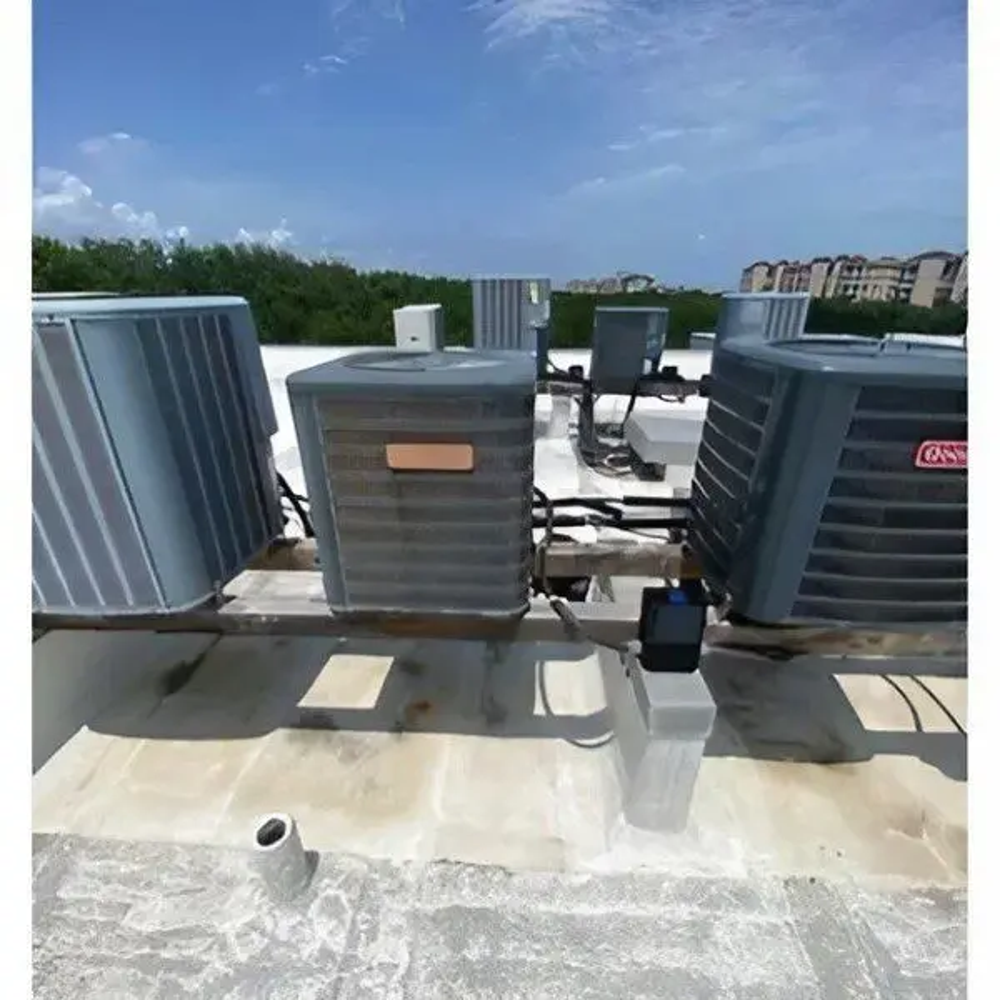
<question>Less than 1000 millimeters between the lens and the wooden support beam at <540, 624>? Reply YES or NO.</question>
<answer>NO</answer>
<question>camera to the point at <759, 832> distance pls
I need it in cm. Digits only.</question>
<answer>164.8</answer>
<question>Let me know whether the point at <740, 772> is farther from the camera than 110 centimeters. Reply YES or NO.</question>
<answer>YES</answer>
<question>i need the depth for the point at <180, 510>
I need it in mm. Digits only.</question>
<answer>1644</answer>
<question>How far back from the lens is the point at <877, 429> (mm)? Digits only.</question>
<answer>1453</answer>
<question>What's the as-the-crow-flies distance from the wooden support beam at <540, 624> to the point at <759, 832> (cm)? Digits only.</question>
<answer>71.0</answer>
